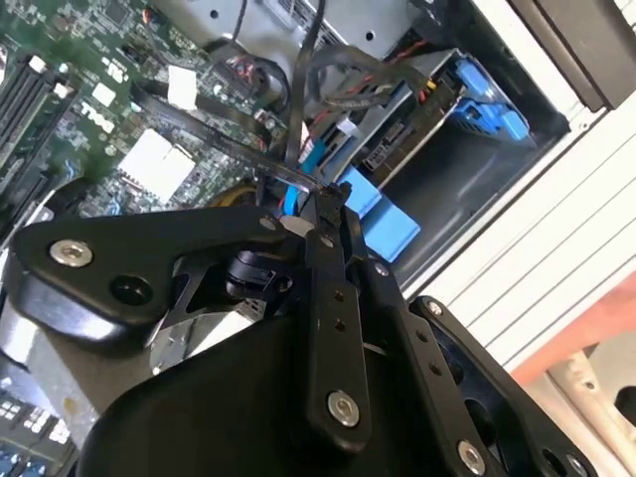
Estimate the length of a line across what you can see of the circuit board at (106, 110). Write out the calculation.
True size ≈ 14.9 cm
Endpoints: (50, 173), (179, 31)
Size in the image = √((179 - 50)² + (173 - 31)²) = 192 px
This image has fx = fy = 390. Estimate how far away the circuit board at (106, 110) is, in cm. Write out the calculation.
Distance = focal length · true size / size in the image = 390 · 14.9 / 192 = 30.3 cm
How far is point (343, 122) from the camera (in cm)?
24.0
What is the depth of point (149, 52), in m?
0.285
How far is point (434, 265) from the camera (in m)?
0.208
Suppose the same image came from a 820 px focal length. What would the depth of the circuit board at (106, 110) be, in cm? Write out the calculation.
Distance = focal length · true size / size in the image = 820 · 14.9 / 192 = 63.6 cm
